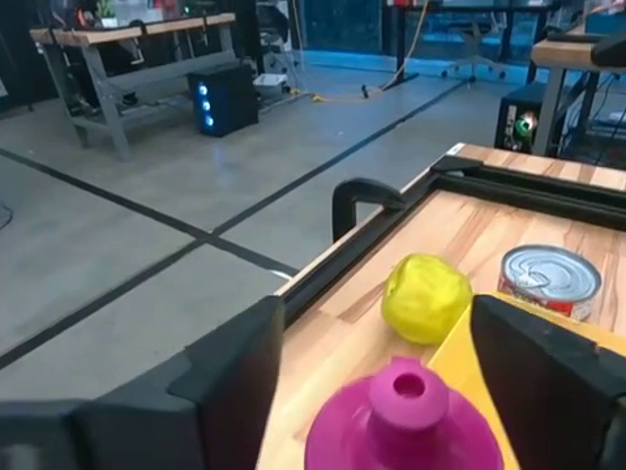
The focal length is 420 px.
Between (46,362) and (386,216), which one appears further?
(46,362)

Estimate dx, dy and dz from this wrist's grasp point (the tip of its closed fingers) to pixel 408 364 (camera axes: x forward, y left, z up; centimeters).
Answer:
(-1.7, -0.3, -0.8)

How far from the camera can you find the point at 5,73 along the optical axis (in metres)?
4.395

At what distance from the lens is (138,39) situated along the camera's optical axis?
10.771 ft

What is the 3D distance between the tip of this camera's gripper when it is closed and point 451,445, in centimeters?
3.4

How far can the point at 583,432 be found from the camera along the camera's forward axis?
0.204 ft

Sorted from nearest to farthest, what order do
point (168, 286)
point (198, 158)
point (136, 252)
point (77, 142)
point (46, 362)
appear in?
point (46, 362)
point (168, 286)
point (136, 252)
point (198, 158)
point (77, 142)

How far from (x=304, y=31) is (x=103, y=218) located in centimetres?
390.0

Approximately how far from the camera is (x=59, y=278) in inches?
79.04

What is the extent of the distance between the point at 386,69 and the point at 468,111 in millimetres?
1534

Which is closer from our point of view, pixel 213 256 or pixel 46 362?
pixel 46 362

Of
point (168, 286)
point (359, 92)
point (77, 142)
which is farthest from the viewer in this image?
point (359, 92)

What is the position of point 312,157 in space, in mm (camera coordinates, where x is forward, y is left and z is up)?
(3002, -2, 548)

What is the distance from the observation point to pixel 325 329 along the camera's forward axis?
1.261 ft

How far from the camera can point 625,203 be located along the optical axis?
1.632 ft

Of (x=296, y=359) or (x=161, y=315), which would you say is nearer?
(x=296, y=359)

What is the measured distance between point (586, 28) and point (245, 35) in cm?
285.6

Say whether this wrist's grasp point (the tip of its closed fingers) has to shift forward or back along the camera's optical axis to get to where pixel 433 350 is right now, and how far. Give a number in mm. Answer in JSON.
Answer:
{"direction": "forward", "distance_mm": 239}

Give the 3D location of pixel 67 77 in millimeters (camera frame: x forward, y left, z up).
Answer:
(3347, 1863, 1197)

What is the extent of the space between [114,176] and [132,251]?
1.096m

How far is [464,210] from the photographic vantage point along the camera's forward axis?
1.769ft

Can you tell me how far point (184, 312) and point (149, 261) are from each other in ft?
1.554

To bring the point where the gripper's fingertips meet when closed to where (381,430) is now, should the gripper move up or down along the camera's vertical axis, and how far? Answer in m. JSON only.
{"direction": "down", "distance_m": 0.020}

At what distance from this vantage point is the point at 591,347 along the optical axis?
0.071 meters

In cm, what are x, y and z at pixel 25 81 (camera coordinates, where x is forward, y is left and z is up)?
(451.7, 292.4, 156.5)

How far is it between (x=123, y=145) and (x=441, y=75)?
327.9cm

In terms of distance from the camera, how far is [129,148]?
3.486m
